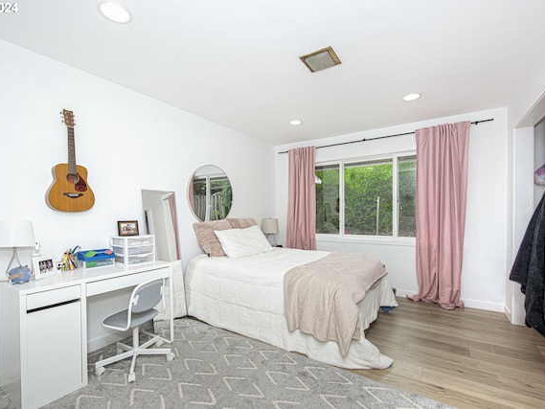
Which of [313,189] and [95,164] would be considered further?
[313,189]

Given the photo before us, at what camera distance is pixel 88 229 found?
8.15 ft

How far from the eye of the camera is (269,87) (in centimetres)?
271

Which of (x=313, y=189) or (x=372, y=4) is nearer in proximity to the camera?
(x=372, y=4)

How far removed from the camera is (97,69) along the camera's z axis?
2.43 metres

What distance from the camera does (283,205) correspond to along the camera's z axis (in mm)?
4969

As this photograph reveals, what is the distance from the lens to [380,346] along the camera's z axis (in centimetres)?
245

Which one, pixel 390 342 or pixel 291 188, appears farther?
pixel 291 188

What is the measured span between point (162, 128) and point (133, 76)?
2.23 feet

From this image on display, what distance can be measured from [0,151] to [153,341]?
1.91 meters

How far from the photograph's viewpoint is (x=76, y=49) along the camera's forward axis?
2124 mm

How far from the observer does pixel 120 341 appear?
2.65 meters

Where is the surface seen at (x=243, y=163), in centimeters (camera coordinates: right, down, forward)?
(-46, -66, 434)

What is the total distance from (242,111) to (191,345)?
8.68ft

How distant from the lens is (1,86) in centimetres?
203

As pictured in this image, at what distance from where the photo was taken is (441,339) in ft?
8.37

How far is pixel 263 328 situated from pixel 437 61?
280 centimetres

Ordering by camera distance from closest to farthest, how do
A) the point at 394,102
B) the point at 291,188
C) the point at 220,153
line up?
1. the point at 394,102
2. the point at 220,153
3. the point at 291,188

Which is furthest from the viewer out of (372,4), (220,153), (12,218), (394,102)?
(220,153)

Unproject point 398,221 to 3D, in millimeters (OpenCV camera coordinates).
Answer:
(1889, 256, 3958)

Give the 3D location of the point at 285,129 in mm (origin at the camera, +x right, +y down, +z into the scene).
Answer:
(209, -1143, 4108)

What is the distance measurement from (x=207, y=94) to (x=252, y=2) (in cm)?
143

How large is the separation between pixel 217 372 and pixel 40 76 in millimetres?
2741
